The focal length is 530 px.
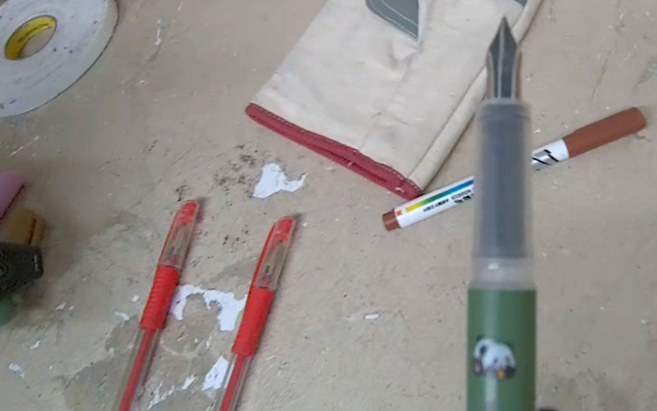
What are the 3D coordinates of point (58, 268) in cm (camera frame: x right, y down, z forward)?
(-14.3, 3.0, 36.1)

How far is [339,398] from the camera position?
0.254 m

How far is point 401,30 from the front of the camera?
1.041ft

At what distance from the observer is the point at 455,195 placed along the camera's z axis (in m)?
0.259

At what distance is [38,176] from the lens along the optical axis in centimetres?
40.4

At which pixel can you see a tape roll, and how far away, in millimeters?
[34, 45], 465 millimeters

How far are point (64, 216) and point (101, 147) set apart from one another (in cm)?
4.5

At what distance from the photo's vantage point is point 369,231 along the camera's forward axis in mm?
282

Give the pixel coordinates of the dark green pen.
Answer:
(499, 327)

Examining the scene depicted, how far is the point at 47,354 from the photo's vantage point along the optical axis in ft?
1.105

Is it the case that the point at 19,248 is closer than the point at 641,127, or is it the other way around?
the point at 641,127

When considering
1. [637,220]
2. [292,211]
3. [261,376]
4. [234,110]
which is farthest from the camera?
[234,110]

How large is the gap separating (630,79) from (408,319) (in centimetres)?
16.5

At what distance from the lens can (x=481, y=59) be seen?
279 mm

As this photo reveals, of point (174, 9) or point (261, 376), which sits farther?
point (174, 9)

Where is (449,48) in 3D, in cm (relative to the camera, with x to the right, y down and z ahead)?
(6.8, -8.4, 29.0)

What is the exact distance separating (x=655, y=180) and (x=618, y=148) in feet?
0.080

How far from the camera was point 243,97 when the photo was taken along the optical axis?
362mm

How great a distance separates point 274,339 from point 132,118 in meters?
0.188
